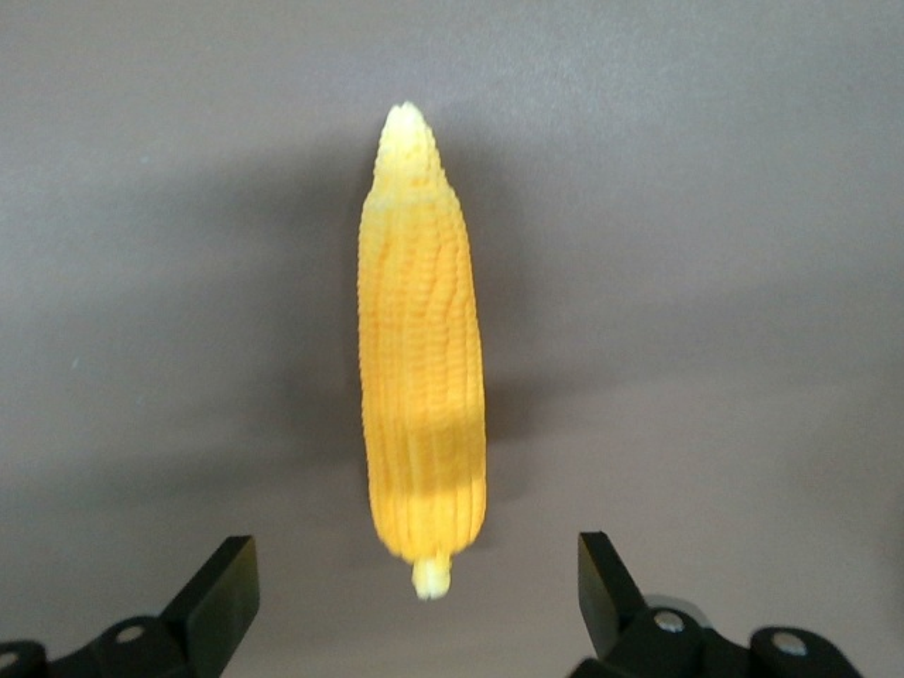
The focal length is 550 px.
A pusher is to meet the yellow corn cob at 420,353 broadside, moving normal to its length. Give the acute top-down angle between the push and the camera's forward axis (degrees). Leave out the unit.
89

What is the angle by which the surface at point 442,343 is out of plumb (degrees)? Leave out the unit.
65

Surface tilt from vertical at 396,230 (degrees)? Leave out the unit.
78

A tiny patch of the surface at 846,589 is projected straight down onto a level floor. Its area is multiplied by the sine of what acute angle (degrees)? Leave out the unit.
90

